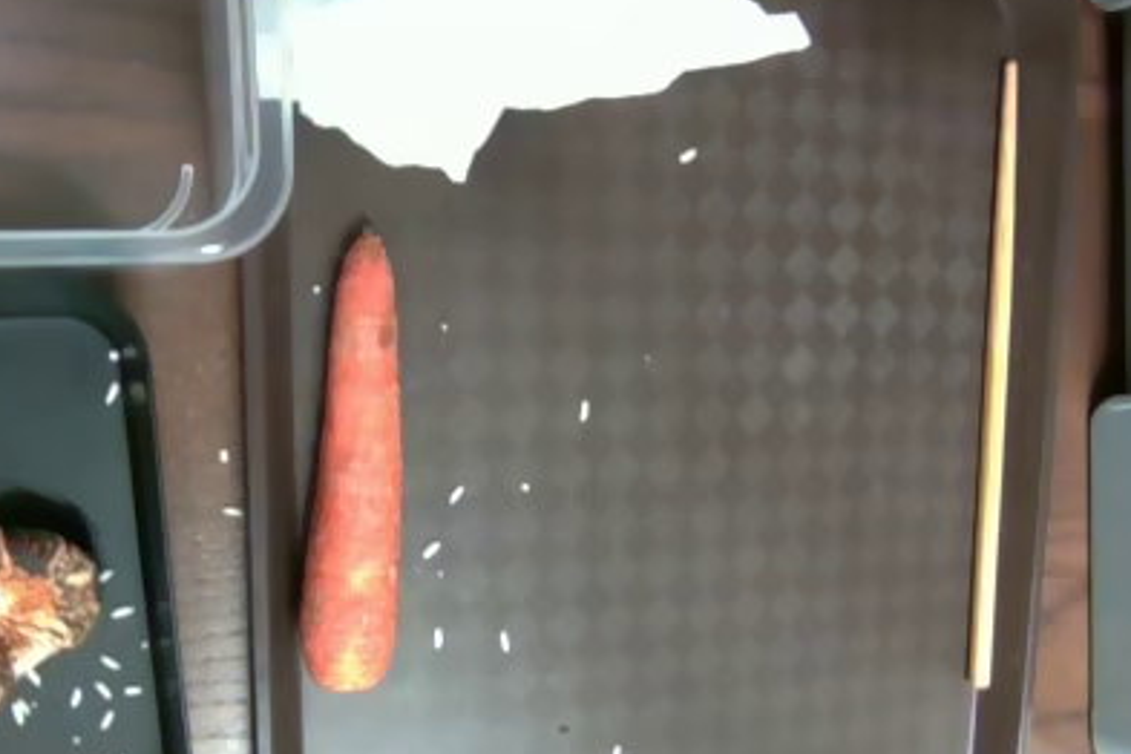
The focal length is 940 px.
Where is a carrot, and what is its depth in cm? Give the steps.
Position in the image: (352, 559)
Edge pixels: (347, 689), (364, 235)
Size in pixels = sqrt((364 - 347)**2 + (689 - 235)**2) = 454 px
Actual size ~ 13.7 cm
Depth = focal length * actual size / size in pixels = 940 * 13.7 / 454 = 28.4 cm
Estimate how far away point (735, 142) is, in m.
0.32
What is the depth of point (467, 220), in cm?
29.5
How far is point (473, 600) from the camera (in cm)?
31.1
